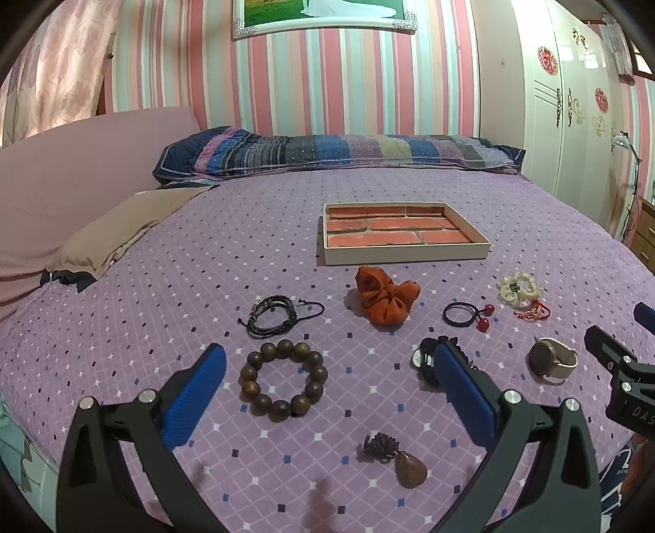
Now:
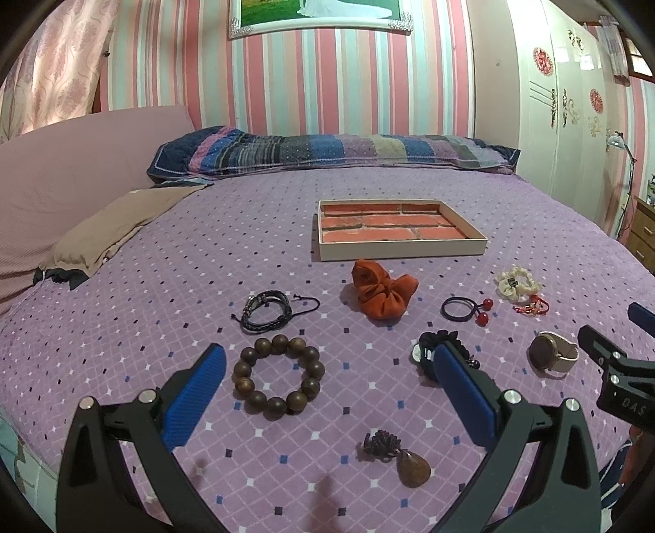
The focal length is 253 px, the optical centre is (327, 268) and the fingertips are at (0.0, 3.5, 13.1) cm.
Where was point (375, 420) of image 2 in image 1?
[374, 422]
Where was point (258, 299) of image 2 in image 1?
[264, 303]
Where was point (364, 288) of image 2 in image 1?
[367, 294]
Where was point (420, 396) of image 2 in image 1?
[419, 400]
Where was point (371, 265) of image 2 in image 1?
[374, 271]
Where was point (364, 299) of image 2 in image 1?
[367, 305]
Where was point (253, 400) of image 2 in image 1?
[259, 403]
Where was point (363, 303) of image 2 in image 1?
[366, 308]
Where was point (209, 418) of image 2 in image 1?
[216, 420]
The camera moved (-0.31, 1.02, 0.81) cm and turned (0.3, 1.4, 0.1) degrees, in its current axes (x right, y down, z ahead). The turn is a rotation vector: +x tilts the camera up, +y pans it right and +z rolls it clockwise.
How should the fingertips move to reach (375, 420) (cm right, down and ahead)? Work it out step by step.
Match in image 1: (374, 422)
Lens distortion: too large to triangulate
Depth by eye ≈ 20.2 cm
Right of the camera ≈ 4.4 cm
Down from the camera ≈ 14.1 cm
Offset = (right, down, depth) - fingertips = (4.4, 14.1, 20.2) - (0.0, 3.5, 13.1) = (4.4, 10.6, 7.1) cm
Between the fingers? no
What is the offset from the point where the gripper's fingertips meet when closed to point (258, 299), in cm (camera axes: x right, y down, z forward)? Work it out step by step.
Match in image 1: (264, 303)
Lens distortion: small
With the camera's turn undone = (264, 303) rotated by (-0.3, -1.4, -0.1) degrees = (257, 305)
Shift in y = 305 - 299 = 6 px, too small to triangulate
Depth by eye ≈ 33.1 cm
Right of the camera ≈ -9.3 cm
Down from the camera ≈ 4.1 cm
Offset = (right, down, depth) - fingertips = (-9.3, 4.1, 33.1) - (0.0, 3.5, 13.1) = (-9.3, 0.6, 20.0) cm
Between the fingers? no
